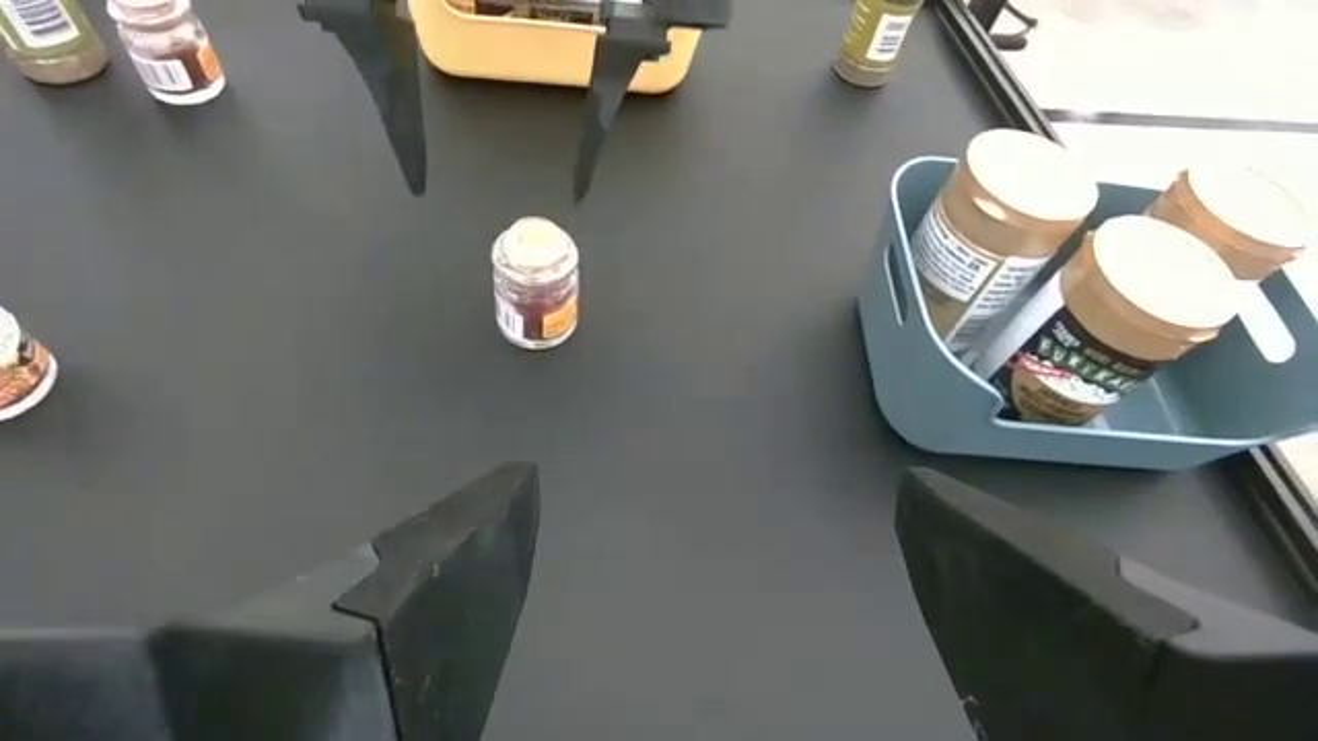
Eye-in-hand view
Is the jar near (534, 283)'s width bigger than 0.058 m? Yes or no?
no
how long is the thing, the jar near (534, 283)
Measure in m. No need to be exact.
0.06 m
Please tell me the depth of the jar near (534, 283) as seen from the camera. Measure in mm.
299 mm
